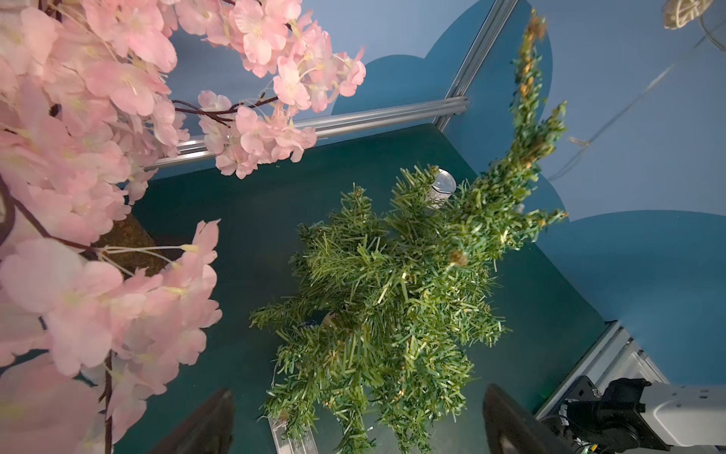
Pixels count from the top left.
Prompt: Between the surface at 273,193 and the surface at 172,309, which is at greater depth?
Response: The surface at 273,193.

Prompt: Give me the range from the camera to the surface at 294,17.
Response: 20.5 centimetres.

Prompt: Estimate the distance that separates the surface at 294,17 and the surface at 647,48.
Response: 65.7 centimetres.

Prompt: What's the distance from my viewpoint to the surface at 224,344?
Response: 39.9 centimetres.

